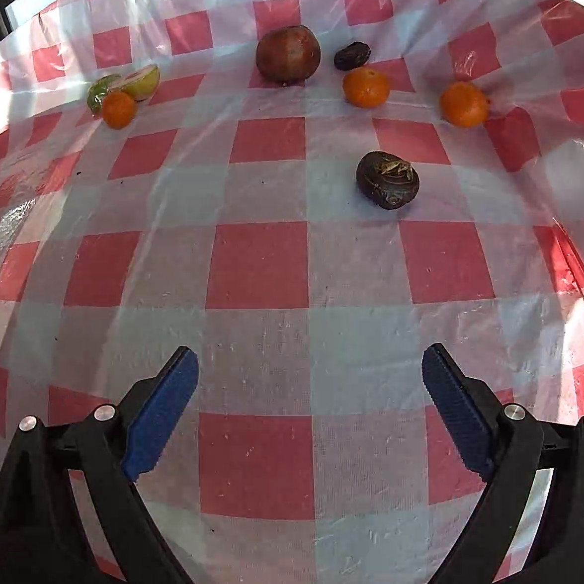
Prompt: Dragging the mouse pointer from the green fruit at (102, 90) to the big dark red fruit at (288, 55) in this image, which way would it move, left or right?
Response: right

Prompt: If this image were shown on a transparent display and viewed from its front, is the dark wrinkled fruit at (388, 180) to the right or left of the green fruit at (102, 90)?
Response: right

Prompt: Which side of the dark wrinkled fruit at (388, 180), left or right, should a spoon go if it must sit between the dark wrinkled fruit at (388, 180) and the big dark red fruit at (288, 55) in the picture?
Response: left

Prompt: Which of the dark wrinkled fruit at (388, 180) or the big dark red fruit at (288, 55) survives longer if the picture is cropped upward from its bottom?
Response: the big dark red fruit

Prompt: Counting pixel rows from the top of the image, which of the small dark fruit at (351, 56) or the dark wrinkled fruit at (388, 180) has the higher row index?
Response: the dark wrinkled fruit

